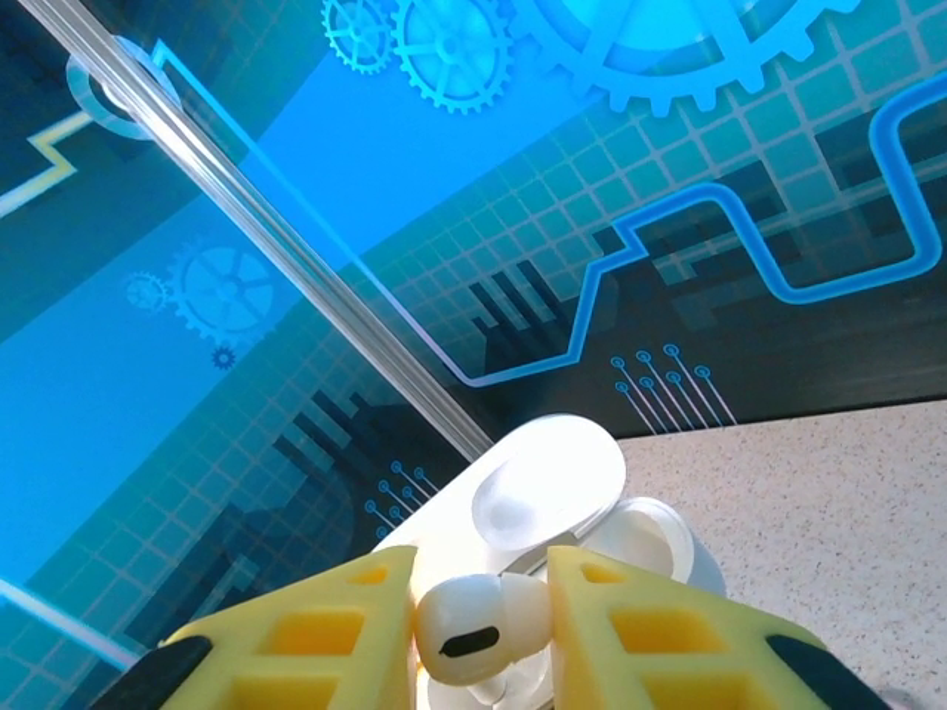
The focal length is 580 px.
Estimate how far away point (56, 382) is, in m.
0.637
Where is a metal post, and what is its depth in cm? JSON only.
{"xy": [70, 22], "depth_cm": 68.1}
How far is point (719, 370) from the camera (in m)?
0.643
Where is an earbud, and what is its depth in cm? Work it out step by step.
Location: (478, 621)
Endpoints: (415, 630), (551, 630)
Apparent size = 551 - 415 = 136 px
Actual size ≈ 1.9 cm
Depth = focal length × actual size / apparent size = 580 × 1.9 / 136 = 8.1 cm
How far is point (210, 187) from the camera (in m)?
0.776
